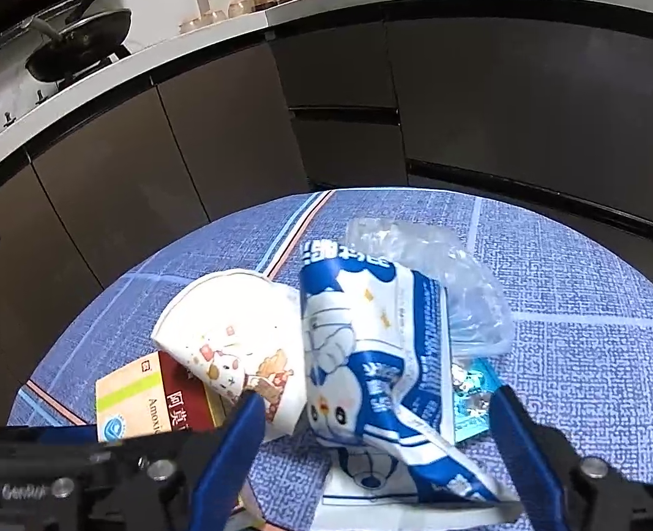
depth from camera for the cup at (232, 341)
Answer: 0.156 meters
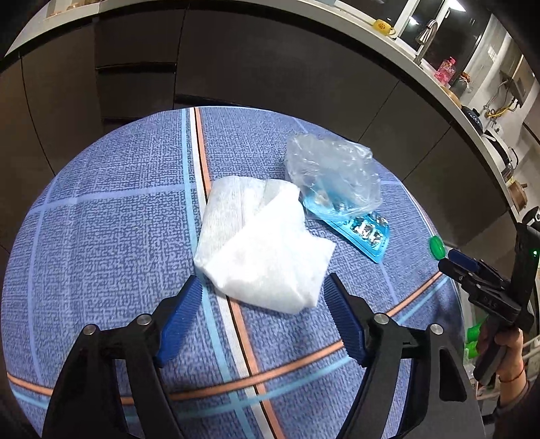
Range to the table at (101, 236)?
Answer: 0.125 meters
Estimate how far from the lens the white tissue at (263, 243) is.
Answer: 0.141 meters
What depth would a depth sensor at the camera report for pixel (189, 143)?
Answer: 0.204 meters
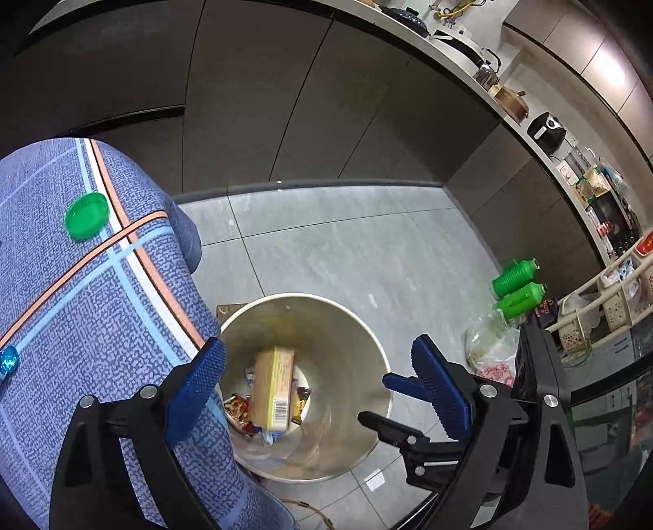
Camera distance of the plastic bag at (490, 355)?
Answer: 0.887 meters
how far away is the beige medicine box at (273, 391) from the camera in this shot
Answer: 0.290 meters
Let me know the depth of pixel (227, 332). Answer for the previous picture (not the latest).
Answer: 0.123 meters
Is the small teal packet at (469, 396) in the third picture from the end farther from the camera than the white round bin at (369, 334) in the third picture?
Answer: no
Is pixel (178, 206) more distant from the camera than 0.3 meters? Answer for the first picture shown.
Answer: yes
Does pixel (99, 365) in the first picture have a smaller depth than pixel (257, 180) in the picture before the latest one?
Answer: no
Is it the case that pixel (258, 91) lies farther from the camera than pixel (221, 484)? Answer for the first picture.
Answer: yes
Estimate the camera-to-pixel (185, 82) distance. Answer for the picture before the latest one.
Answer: 0.516 meters
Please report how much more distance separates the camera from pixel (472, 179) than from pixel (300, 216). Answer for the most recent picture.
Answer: 0.442 meters
